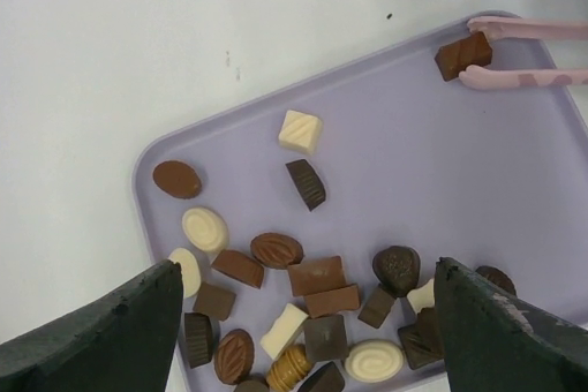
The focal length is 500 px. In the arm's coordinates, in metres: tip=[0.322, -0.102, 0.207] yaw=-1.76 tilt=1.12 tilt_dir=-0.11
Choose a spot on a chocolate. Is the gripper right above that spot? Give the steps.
Chocolate: at (303, 175)
Where the gripper would land: (354, 298)
Error right in the image ≈ -0.034 m
Error up in the image ≈ 0.085 m
Image right, in the arm's axes = (cos(yaw), sin(yaw)) = (cos(-1.76), sin(-1.76)) = (-0.188, -0.982)
Image up, in the arm's axes = (-sin(yaw), cos(yaw)) = (0.982, -0.188)
Move = error right × image right + error up × image up = -0.034 × (-0.188, -0.982) + 0.085 × (0.982, -0.188) = (0.090, 0.017) m
New position = tip + move = (0.322, -0.102) + (0.090, 0.017) = (0.412, -0.085) m
Length of the move = √(0.090² + 0.017²) = 0.092 m
Lined up (within 0.02 m)? 0.092 ≥ 0.02, so no
